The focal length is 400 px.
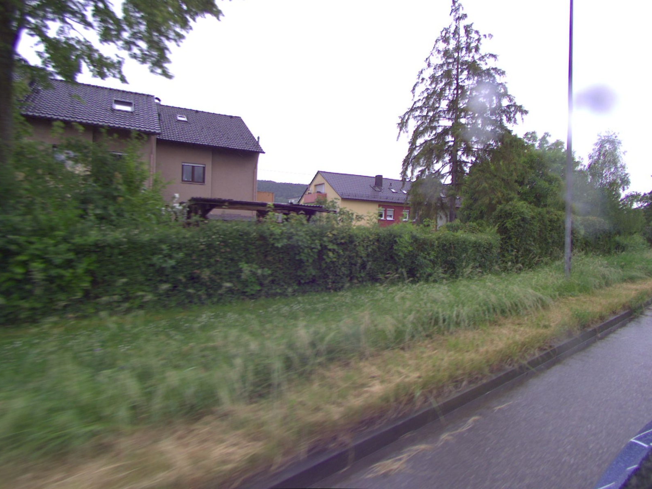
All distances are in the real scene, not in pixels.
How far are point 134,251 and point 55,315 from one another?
1419mm

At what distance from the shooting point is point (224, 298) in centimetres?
777

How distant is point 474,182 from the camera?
1835 cm

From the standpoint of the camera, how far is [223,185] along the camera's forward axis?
78.6ft

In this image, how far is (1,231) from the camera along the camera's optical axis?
5.26m

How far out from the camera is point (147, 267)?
6.82 metres

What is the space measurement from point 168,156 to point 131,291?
17421 mm

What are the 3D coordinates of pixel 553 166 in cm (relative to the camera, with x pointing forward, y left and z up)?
(3903, -2177, 724)

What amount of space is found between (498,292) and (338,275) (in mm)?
3662

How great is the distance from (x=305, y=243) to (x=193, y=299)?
2.68 metres

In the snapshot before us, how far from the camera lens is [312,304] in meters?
8.37

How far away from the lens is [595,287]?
10440 mm

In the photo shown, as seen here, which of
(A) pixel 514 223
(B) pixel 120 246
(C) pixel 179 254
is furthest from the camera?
(A) pixel 514 223

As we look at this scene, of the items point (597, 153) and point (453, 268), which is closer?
point (453, 268)

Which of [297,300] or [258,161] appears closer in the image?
[297,300]

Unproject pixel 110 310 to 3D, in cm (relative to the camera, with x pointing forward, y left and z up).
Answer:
(645, 347, -102)

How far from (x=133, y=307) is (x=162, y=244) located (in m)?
1.11

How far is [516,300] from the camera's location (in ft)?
24.3

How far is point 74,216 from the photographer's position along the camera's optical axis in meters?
6.47

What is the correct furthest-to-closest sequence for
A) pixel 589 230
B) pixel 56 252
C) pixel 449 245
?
pixel 589 230 > pixel 449 245 > pixel 56 252

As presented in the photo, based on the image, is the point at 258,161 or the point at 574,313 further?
the point at 258,161

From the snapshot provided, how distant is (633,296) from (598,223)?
20.3 metres

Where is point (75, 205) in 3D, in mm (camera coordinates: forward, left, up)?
(7017, 4411, 660)
